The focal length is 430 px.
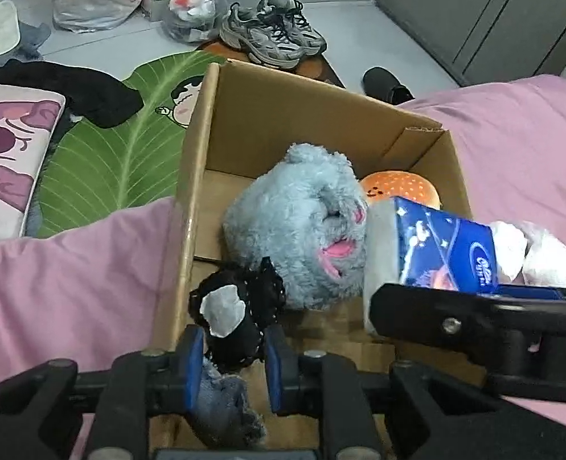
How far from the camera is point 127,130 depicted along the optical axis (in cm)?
85.6

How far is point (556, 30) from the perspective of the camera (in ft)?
3.063

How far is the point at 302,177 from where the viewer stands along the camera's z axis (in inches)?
8.90

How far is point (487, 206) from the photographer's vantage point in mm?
364

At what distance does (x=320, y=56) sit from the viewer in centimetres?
115.7

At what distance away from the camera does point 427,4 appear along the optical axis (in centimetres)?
128.6

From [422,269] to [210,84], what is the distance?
13.4 cm

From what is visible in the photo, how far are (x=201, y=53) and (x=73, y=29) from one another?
377 millimetres

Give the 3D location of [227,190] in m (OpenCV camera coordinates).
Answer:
(-0.037, -0.026, 0.277)

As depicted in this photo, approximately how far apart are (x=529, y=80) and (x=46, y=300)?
66.9 centimetres

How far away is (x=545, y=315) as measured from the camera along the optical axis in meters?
0.087

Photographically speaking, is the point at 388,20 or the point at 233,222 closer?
the point at 233,222

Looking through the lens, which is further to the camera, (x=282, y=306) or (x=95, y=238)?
(x=95, y=238)

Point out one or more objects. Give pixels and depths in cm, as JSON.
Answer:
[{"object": "cardboard box", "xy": [200, 151], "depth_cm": 17.9}, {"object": "grey-blue plush toy", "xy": [296, 225], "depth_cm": 21.1}, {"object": "green leaf mat", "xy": [114, 162], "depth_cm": 80.2}]

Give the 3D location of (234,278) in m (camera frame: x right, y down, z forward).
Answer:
(-0.025, 0.025, 0.215)

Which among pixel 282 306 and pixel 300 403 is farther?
pixel 282 306

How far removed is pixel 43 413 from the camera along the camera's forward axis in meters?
0.066

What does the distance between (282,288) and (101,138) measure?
753mm
